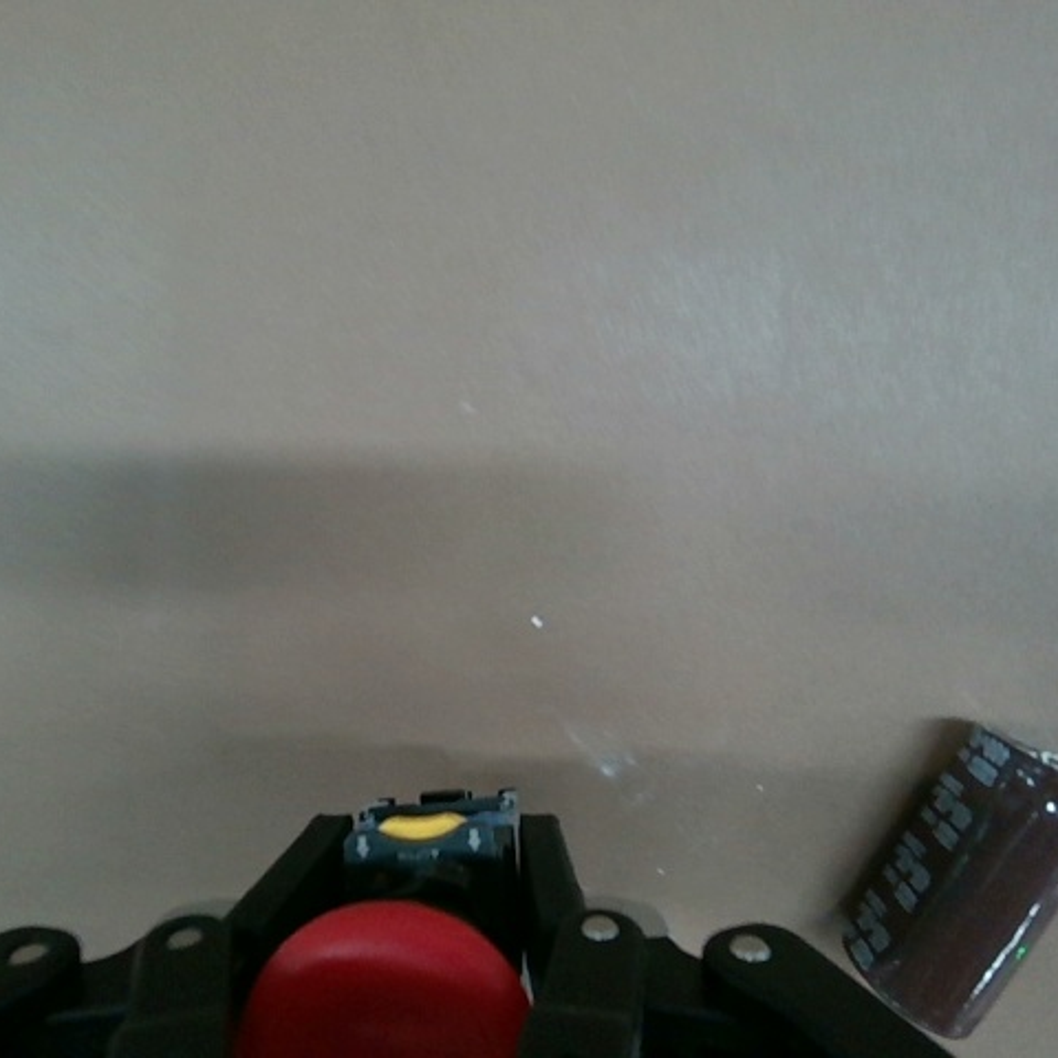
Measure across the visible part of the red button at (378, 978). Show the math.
Physical size ≈ 3.3 cm
Edge pixels: (258, 978), (519, 978)
Apparent size = 519 - 258 = 261 px
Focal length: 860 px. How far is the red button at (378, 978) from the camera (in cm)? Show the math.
Distance = focal length · physical size / apparent size = 860 · 3.3 / 261 = 10.9 cm
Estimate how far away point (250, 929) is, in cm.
11.8
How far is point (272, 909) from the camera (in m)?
0.124
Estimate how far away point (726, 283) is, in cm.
18.3
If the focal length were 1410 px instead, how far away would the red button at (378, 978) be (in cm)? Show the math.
Distance = focal length · physical size / apparent size = 1410 · 3.3 / 261 = 17.8 cm
